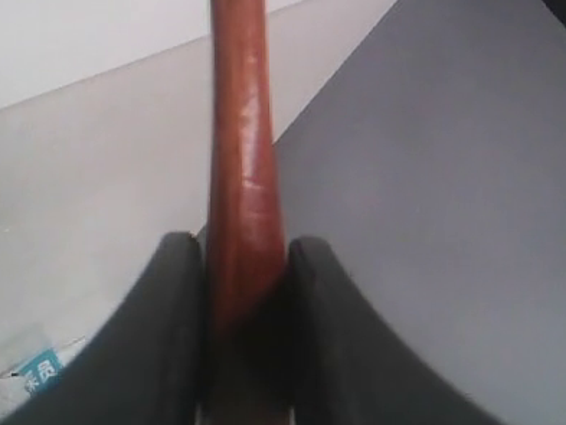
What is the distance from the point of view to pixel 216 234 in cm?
11.0

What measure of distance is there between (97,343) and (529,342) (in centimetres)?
98.4

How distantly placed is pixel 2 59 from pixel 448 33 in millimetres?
731

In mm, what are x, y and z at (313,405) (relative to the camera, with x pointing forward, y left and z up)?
(98, -4, -25)

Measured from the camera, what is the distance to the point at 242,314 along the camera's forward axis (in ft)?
0.36

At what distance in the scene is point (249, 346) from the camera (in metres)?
0.11

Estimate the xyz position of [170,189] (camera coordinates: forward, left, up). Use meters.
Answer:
(0.759, 0.121, 0.024)

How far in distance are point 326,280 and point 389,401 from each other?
3.2 centimetres

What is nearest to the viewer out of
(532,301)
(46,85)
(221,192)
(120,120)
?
(221,192)

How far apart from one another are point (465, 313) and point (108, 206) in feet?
1.84

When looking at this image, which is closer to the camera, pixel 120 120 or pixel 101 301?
pixel 120 120

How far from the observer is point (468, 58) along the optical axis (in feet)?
3.19

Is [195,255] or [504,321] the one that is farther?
[504,321]

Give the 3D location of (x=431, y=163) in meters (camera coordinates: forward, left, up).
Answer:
(1.013, -0.209, 0.070)

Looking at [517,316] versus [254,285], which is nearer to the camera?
[254,285]

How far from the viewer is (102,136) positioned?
54.1 centimetres

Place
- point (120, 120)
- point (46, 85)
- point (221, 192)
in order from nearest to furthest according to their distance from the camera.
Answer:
1. point (221, 192)
2. point (46, 85)
3. point (120, 120)

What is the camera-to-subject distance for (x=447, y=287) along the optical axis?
1.03 metres

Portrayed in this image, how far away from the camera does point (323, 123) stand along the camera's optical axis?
1057 mm

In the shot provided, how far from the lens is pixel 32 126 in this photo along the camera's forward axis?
458mm

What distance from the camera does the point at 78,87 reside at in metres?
0.45

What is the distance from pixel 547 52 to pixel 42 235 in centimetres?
68.5

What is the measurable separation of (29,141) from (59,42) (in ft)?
0.34
